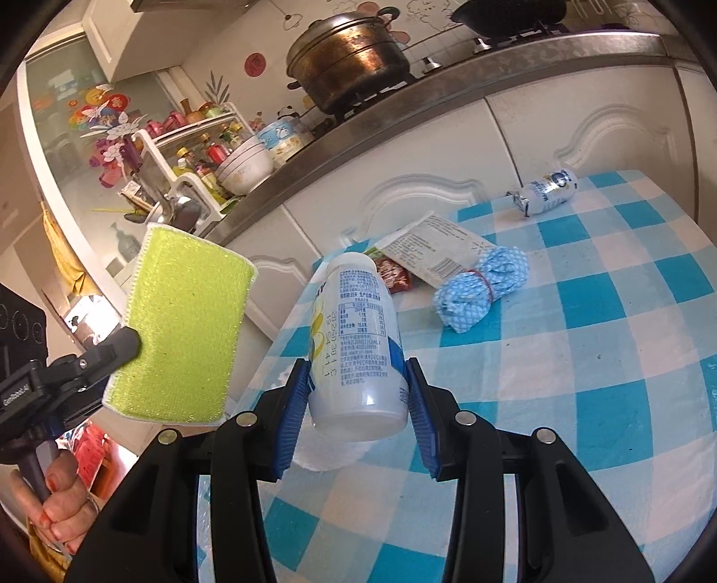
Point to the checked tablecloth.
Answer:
[605,359]

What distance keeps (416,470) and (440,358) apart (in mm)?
97

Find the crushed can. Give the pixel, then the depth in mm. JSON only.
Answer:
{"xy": [545, 191], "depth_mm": 259}

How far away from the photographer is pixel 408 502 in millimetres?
143

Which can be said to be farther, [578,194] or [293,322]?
[293,322]

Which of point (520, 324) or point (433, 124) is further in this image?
point (433, 124)

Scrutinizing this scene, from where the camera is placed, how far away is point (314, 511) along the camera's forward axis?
0.166 metres

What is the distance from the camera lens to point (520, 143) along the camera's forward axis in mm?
310

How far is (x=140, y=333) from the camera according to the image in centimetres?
11.9

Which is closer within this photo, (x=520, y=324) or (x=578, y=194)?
(x=520, y=324)

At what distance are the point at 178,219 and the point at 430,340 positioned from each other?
64.8cm

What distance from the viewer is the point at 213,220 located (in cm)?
57.9

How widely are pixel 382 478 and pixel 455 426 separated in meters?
0.131

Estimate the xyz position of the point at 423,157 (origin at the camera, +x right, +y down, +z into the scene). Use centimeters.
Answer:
(9.5, -21.3, 37.8)

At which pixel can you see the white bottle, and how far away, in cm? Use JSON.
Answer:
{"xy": [354, 341], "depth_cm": 10.5}

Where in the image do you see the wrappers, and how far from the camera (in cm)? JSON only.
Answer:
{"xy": [430, 256], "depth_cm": 29.6}

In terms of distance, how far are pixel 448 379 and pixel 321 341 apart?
136 millimetres

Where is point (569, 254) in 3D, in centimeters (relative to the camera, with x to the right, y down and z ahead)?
(20.9, -4.3, 21.7)

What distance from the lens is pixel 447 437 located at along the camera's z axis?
72 millimetres

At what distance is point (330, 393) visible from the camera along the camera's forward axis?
0.094 meters

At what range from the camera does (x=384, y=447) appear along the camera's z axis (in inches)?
7.38
